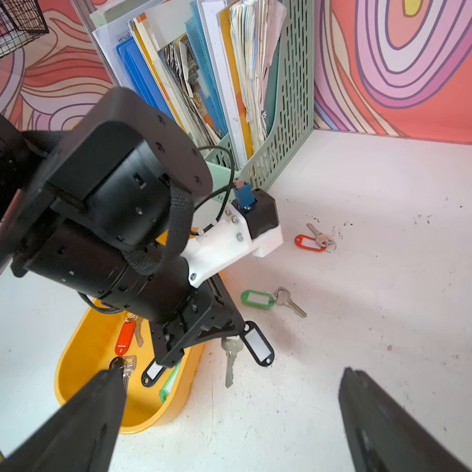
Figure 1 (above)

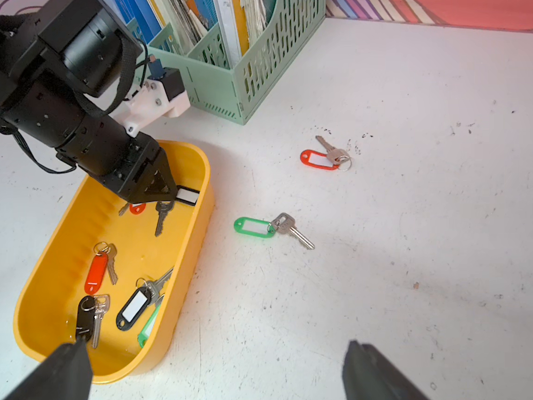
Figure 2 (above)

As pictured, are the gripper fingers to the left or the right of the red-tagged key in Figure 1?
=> left
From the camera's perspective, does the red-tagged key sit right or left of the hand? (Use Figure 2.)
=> left
